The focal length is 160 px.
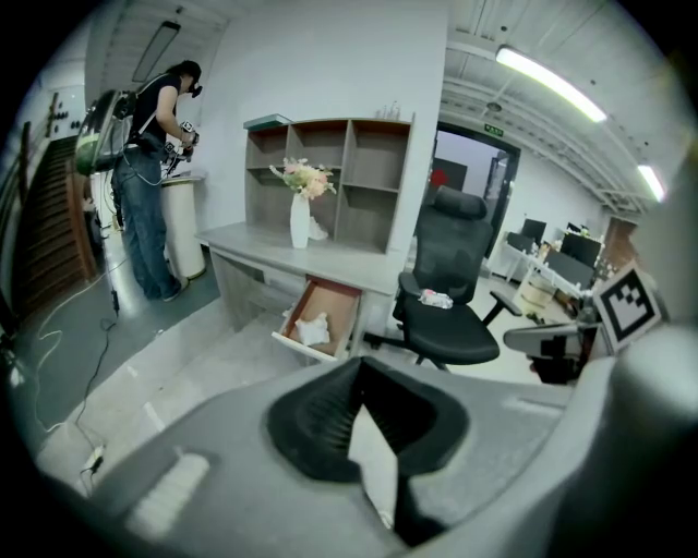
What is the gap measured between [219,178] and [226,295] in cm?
104.9

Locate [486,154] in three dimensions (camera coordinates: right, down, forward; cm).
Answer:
(290.9, -270.8, 250.8)

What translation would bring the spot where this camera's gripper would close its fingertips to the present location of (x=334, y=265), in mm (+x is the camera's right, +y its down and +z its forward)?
(-81, -95, 477)

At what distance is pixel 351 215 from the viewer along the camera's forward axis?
86.0 cm

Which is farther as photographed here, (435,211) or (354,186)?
(435,211)

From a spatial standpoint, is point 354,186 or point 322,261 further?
point 354,186

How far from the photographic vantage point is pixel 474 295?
2.12 m

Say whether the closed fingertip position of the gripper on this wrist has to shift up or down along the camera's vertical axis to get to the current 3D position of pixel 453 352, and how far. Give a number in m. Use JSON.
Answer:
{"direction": "down", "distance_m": 0.301}

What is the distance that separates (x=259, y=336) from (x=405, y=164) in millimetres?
1422

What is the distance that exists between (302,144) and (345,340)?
3.451 ft

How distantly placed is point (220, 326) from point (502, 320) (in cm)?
295.2

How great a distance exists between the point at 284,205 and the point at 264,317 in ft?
3.03

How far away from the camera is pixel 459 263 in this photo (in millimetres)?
999

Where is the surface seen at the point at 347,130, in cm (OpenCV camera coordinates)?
(-3.3, -66.9, 60.1)

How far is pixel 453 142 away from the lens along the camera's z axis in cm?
264.7

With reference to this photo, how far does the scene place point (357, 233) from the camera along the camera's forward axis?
0.89 meters

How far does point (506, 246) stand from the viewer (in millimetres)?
2594

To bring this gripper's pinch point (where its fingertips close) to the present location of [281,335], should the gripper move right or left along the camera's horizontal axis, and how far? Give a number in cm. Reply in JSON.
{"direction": "left", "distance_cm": 24.4}

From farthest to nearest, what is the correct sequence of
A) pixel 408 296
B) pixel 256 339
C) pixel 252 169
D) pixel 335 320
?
pixel 256 339, pixel 252 169, pixel 408 296, pixel 335 320

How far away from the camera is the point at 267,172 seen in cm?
93.4

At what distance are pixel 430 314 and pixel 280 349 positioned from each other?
3.333ft

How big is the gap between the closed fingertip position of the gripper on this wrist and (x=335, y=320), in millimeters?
497

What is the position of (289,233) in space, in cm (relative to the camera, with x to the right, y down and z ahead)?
(-36.4, -24.3, 86.9)

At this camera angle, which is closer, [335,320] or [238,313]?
[335,320]

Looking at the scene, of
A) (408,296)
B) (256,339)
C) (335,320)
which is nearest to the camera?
(335,320)

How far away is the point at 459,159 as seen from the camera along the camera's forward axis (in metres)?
2.78

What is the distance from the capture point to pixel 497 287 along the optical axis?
253.5 centimetres
